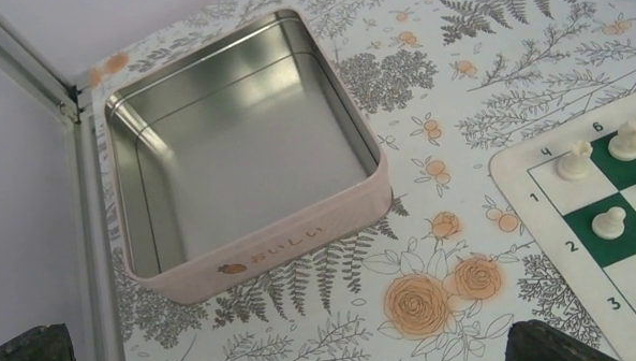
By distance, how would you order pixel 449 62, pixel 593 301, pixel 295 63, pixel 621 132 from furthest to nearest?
pixel 295 63 → pixel 449 62 → pixel 621 132 → pixel 593 301

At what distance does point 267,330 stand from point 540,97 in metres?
0.254

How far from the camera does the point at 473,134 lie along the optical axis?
344 mm

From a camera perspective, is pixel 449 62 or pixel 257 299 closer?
pixel 257 299

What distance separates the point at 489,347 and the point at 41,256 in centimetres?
34.9

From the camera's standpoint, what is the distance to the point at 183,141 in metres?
0.415

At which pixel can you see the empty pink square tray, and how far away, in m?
[271, 254], 0.309 m

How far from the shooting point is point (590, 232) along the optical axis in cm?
29.3

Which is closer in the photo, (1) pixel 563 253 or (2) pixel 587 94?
(1) pixel 563 253

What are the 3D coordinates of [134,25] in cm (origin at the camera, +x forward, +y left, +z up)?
(49.3, 20.2, 17.0)

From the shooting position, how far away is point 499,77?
14.29 inches

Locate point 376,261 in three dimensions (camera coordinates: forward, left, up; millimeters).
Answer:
(315, -39, -54)

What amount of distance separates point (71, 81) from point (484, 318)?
0.488 meters

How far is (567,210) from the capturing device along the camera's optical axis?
303 millimetres

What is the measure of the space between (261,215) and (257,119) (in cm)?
9.3

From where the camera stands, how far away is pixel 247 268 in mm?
312

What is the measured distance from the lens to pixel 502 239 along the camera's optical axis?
0.304 meters

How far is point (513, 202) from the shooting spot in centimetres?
31.3
